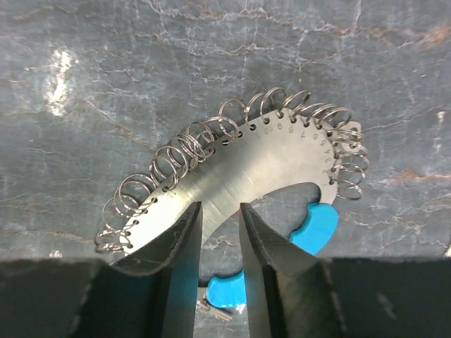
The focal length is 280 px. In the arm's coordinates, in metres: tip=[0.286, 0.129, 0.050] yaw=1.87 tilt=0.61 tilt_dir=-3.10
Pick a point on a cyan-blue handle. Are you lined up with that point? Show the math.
Cyan-blue handle: at (226, 292)
Going straight down, the gripper lands at: (211, 185)
Offset right in the image: about 0.010 m
Offset up in the image: about -0.086 m
Image right, in the arm's axes = (cos(yaw), sin(yaw)) = (cos(1.87), sin(1.87)) = (-0.295, 0.956)
Image up, in the arm's axes = (-sin(yaw), cos(yaw)) = (-0.956, -0.295)
Move = offset right * image right + offset up * image up = 0.010 * (-0.295, 0.956) + (-0.086) * (-0.956, -0.295) = (0.079, 0.035) m
Goal = tip + move = (0.286, 0.129) + (0.079, 0.035) = (0.365, 0.164) m
Distance to move = sqrt(0.079^2 + 0.035^2) = 0.086 m
Lined up (within 0.02 m)? 0.086 >= 0.02, so no
